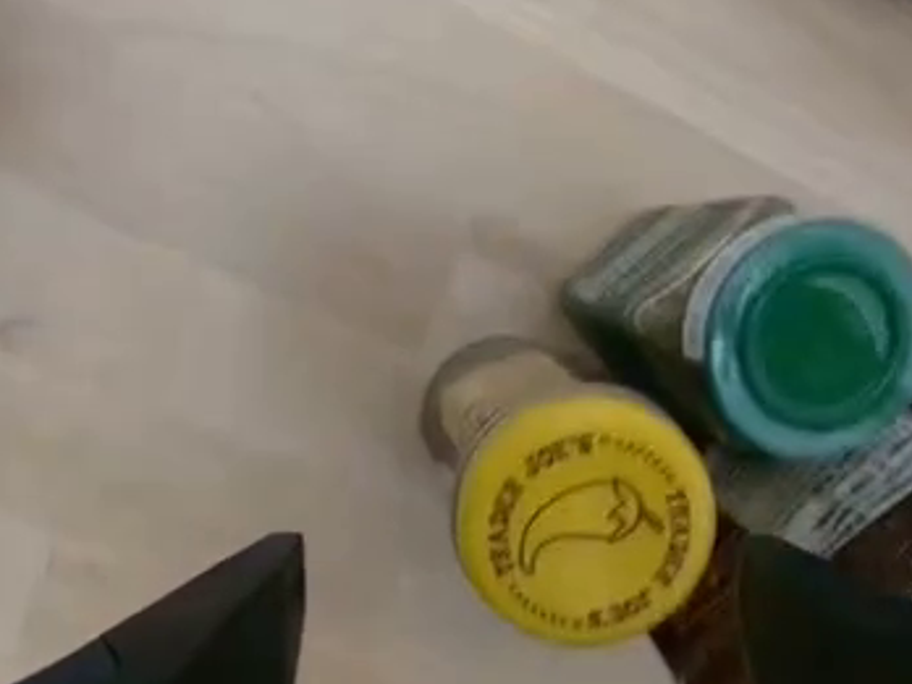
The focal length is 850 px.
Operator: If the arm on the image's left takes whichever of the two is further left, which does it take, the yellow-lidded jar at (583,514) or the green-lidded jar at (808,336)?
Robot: the yellow-lidded jar
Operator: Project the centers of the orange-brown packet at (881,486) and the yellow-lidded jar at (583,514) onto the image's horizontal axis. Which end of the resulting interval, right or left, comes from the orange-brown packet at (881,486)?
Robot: right
